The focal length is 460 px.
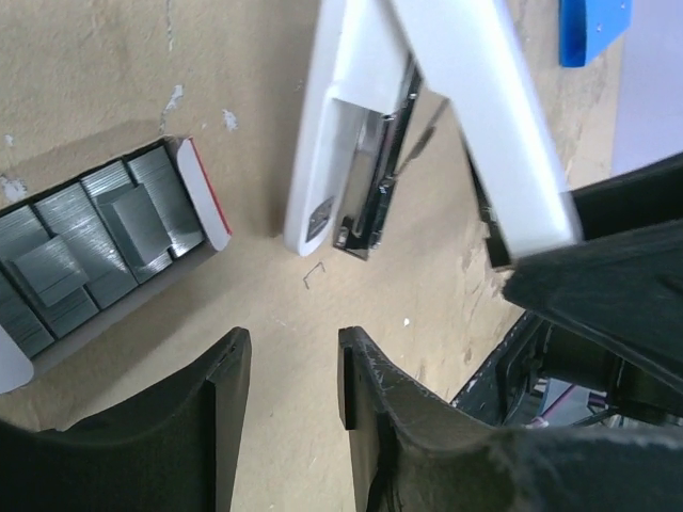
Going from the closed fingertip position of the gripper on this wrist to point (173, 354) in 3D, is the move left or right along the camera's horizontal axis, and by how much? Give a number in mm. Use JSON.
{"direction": "left", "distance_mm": 44}

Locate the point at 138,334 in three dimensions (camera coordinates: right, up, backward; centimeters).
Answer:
(-6.5, -2.5, -14.4)

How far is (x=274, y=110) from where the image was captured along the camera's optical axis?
17.3 centimetres

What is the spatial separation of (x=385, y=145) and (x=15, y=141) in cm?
10.2

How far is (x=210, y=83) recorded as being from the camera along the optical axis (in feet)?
0.493

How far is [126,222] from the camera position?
125mm

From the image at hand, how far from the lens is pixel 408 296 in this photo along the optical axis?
27.2 centimetres

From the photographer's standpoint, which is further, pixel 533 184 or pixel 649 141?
pixel 649 141

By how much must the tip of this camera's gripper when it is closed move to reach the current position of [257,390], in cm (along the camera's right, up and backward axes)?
(-2.1, -3.0, -4.2)

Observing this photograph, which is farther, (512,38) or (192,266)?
(192,266)

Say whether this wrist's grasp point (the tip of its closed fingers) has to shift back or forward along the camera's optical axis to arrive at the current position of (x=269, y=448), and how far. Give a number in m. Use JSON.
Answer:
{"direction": "forward", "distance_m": 0.053}

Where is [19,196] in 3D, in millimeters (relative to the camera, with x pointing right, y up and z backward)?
(-82, 15, -113)

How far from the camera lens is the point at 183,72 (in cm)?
14.2

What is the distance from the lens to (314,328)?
21.1 cm

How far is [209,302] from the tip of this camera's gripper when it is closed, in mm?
39

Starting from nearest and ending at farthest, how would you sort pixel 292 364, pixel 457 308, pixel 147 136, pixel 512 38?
pixel 512 38 < pixel 147 136 < pixel 292 364 < pixel 457 308

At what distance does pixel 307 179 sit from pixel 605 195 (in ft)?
0.306

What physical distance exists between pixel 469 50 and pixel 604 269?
0.064 m

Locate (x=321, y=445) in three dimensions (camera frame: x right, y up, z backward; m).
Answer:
(-0.010, -0.095, -0.229)

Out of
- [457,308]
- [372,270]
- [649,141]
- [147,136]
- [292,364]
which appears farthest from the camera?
[649,141]

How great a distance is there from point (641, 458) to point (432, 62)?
0.104 meters

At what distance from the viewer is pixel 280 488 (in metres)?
0.210

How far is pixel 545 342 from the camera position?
453 millimetres

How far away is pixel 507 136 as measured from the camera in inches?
4.63

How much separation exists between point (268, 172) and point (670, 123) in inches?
24.26

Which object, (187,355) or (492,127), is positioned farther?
(187,355)

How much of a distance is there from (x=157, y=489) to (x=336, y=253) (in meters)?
0.159
